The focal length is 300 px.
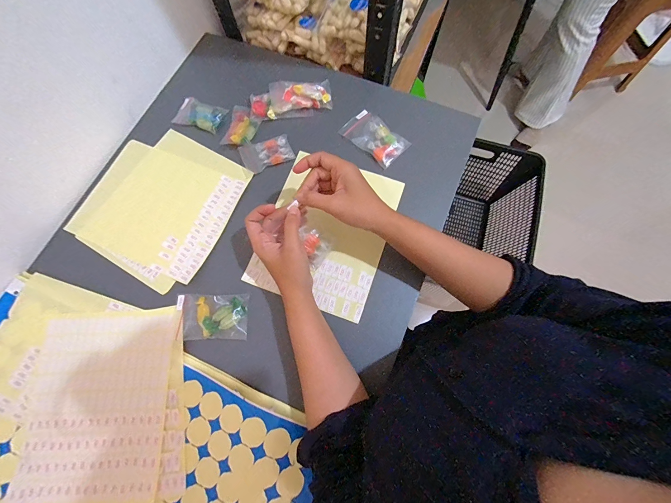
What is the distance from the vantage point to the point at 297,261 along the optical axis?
330mm

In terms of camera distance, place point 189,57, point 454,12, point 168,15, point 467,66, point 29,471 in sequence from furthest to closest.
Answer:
point 467,66, point 454,12, point 189,57, point 168,15, point 29,471

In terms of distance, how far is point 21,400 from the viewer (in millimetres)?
354

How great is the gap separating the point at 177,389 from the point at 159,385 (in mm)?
22

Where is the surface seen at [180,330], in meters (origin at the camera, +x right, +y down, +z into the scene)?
(-0.194, 0.100, 0.372)

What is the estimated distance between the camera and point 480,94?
167.7 cm

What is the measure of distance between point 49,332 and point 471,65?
2.047 meters

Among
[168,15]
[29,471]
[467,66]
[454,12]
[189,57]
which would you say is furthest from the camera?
[467,66]

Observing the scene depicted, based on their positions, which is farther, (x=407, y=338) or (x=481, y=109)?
(x=481, y=109)

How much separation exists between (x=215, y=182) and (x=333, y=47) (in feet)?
1.020

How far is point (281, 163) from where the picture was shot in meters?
0.434

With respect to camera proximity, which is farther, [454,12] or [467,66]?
[467,66]

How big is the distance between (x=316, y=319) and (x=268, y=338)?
0.079 m

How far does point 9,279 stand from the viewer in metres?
0.391

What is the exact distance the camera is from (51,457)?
33.4 centimetres

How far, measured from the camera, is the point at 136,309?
383 millimetres

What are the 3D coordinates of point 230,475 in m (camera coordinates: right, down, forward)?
(-0.114, 0.244, 0.321)

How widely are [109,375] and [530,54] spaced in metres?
2.090

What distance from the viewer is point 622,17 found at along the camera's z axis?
1.331m

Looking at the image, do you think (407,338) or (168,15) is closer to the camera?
(407,338)

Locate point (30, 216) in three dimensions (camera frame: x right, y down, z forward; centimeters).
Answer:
(-41.3, -4.6, 40.0)

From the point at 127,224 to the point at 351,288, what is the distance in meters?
0.332

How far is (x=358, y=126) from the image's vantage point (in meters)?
0.446
